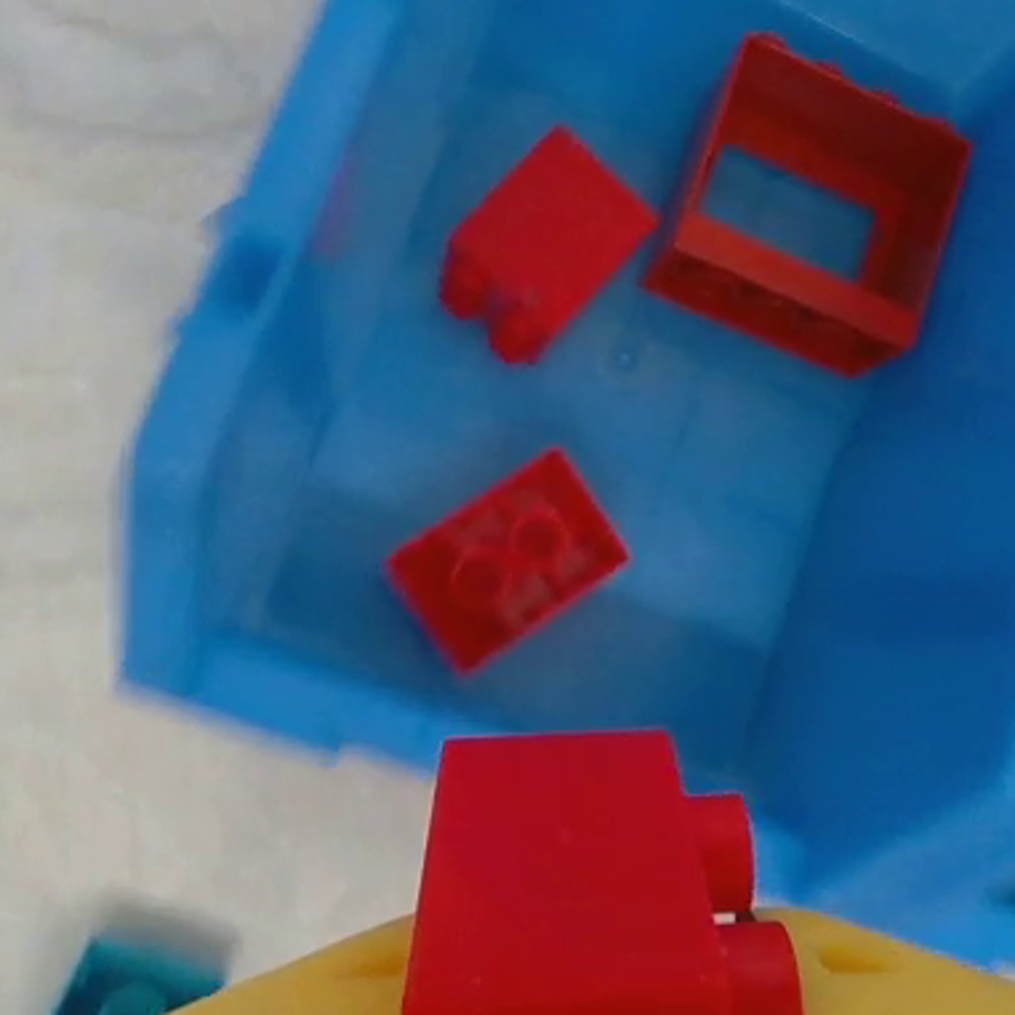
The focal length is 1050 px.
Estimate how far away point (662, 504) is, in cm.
26.9
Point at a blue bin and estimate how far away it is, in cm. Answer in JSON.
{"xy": [891, 603], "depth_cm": 22.0}
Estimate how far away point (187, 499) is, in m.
0.14
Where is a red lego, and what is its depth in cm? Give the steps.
Location: (789, 110)
Edge pixels: (764, 340), (870, 93)
Size in the image = √((870 − 764)² + (340 − 93)²) = 269 px
Real size ≈ 6.4 cm
Distance = focal length × real size ÷ size in the image = 1050 × 6.4 ÷ 269 = 25.0 cm
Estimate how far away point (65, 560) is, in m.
0.24
